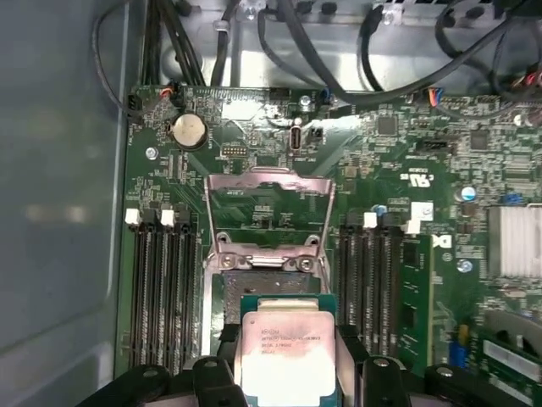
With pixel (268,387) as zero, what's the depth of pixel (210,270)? 4.8 centimeters.
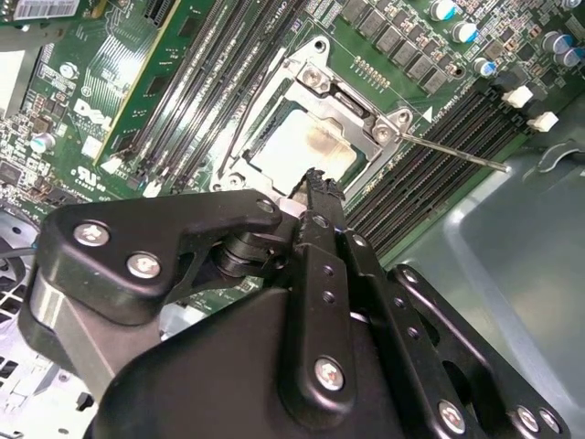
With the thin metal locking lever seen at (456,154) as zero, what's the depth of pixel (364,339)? -10.7 centimeters.
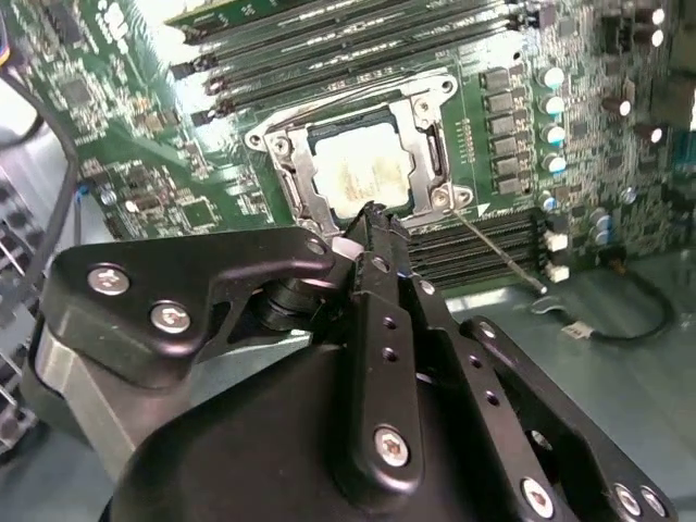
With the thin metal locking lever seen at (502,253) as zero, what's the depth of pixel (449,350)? -14.3 centimeters.
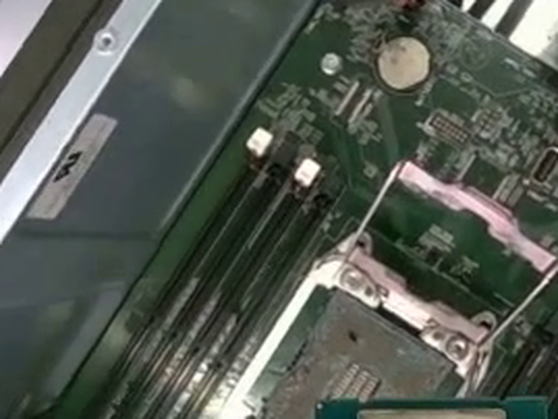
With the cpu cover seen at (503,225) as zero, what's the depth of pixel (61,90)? -13.0 centimeters.
